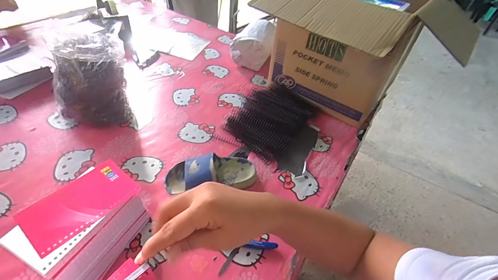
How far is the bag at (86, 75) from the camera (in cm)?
59.0
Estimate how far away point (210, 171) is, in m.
0.479
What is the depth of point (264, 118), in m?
0.654
